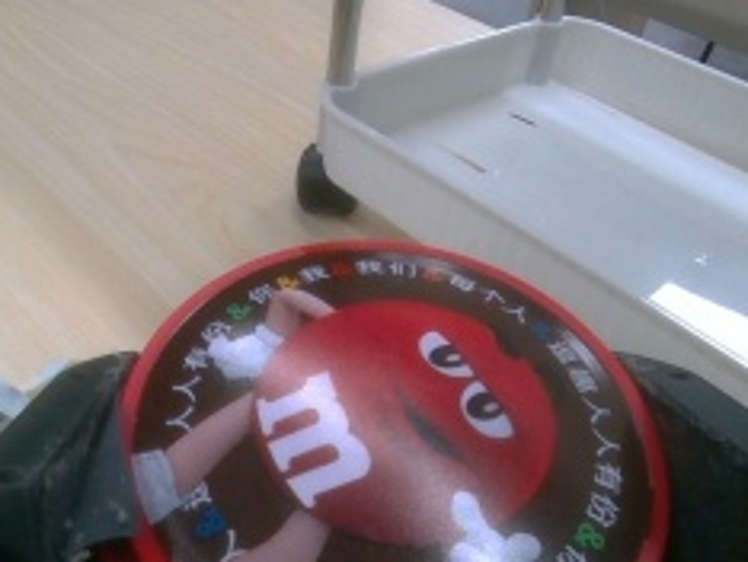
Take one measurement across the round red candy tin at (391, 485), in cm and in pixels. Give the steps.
Physical span ≈ 6.1 cm
Edges: (135, 485), (666, 485)
Apparent span = 666 - 135 = 531 px
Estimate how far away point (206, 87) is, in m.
0.46
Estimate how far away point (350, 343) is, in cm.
8.9
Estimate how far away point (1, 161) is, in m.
0.38
